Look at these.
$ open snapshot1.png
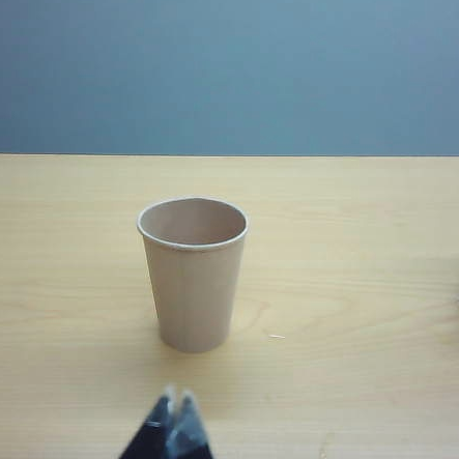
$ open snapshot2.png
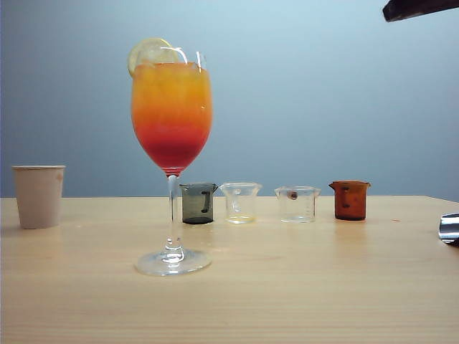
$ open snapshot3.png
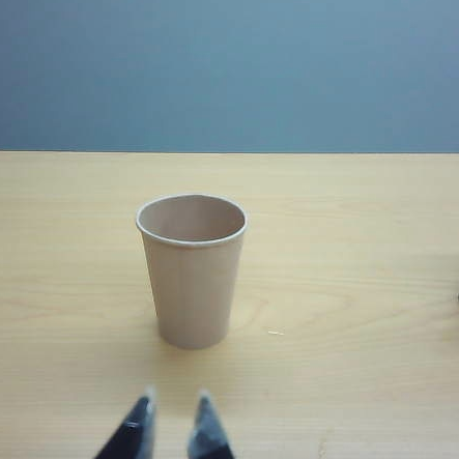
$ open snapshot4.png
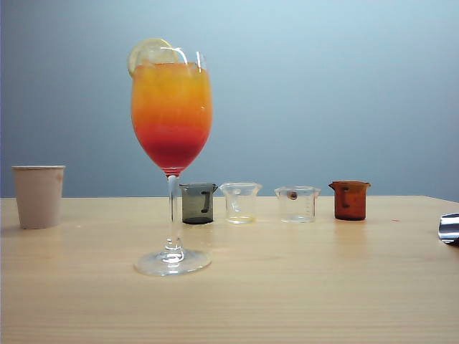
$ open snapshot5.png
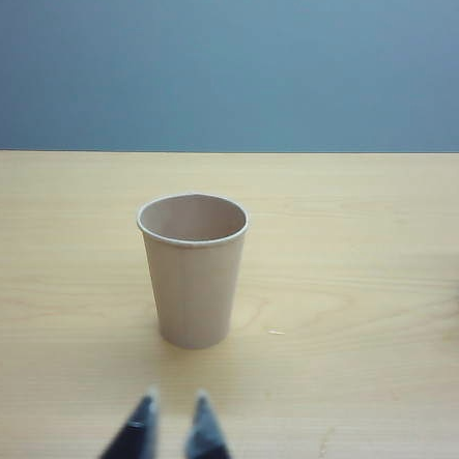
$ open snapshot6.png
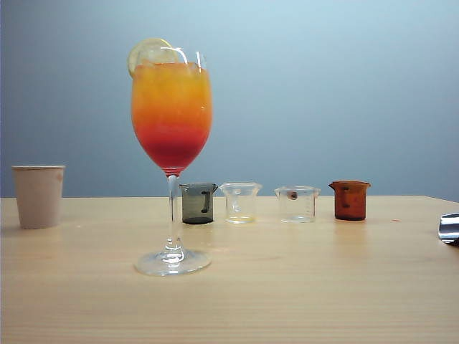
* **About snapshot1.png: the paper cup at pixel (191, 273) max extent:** 0.110 meters
